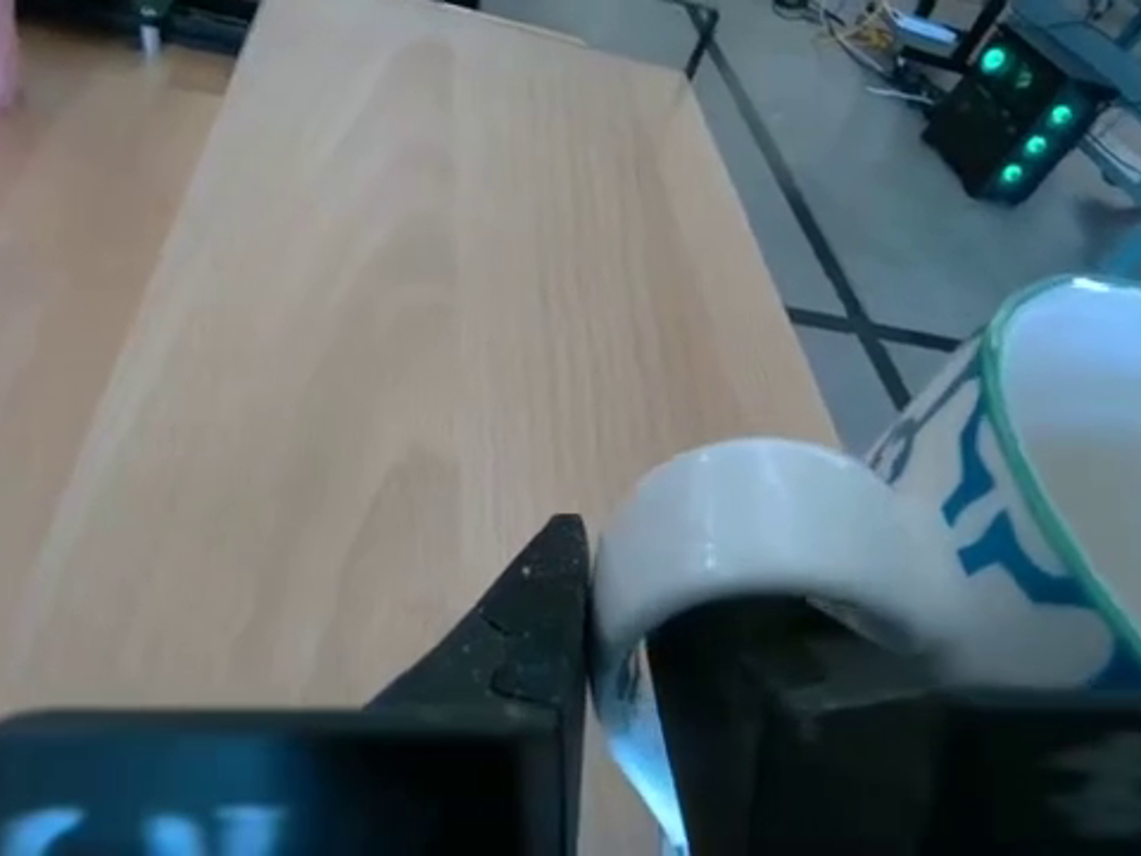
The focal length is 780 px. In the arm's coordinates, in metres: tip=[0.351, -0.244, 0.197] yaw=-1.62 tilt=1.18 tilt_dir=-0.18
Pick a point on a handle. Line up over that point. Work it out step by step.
Handle: at (761, 519)
Spot straight below the gripper: (491, 724)
Offset right in the image ≈ 0.004 m
Offset up in the image ≈ -0.018 m (as if seen from straight overhead; perspective puts the point's pixel above the landing spot)
Image right, in the arm's axes = (cos(yaw), sin(yaw)) = (cos(-1.62), sin(-1.62)) = (-0.049, -0.999)
Image up, in the arm's axes = (-sin(yaw), cos(yaw)) = (0.999, -0.049)
Move = offset right × image right + offset up × image up = 0.004 × (-0.049, -0.999) + (-0.018) × (0.999, -0.049) = (-0.018, -0.003) m
New position = tip + move = (0.351, -0.244) + (-0.018, -0.003) = (0.333, -0.247) m
Length of the move = √((-0.018)² + (-0.003)²) = 0.018 m
Lined up before moving (within 0.02 m)? 0.018 < 0.02, so yes
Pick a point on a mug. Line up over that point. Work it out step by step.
Mug: at (1039, 545)
Spot straight below the gripper: (491, 724)
Offset right in the image ≈ 0.029 m
Offset up in the image ≈ -0.020 m (as if seen from straight overhead; perspective puts the point's pixel above the landing spot)
Image right, in the arm's axes = (cos(yaw), sin(yaw)) = (cos(-1.62), sin(-1.62)) = (-0.049, -0.999)
Image up, in the arm's axes = (-sin(yaw), cos(yaw)) = (0.999, -0.049)
Move = offset right × image right + offset up × image up = 0.029 × (-0.049, -0.999) + (-0.020) × (0.999, -0.049) = (-0.021, -0.028) m
New position = tip + move = (0.351, -0.244) + (-0.021, -0.028) = (0.330, -0.272) m
Length of the move = √((-0.021)² + (-0.028)²) = 0.035 m
Lined up before moving (within 0.02 m)? 0.035 ≥ 0.02, so no
